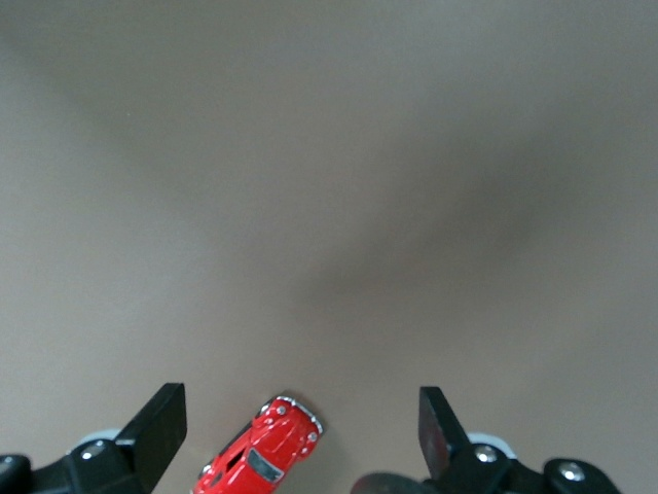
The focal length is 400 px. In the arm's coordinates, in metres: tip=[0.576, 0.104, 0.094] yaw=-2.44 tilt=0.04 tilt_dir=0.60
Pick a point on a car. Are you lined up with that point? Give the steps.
Car: at (261, 467)
Where the gripper would land: (319, 323)
Offset right in the image ~ -0.035 m
Offset up in the image ~ -0.082 m
Image right, in the arm's axes = (cos(yaw), sin(yaw)) = (cos(-2.44), sin(-2.44)) = (-0.764, -0.645)
Image up, in the arm's axes = (-sin(yaw), cos(yaw)) = (0.645, -0.764)
Move = offset right * image right + offset up * image up = -0.035 * (-0.764, -0.645) + (-0.082) * (0.645, -0.764) = (-0.026, 0.085) m
Goal = tip + move = (0.576, 0.104) + (-0.026, 0.085) = (0.550, 0.189) m
Distance to move = sqrt((-0.026)**2 + 0.085**2) = 0.089 m
Lined up (within 0.02 m)? 0.089 >= 0.02, so no
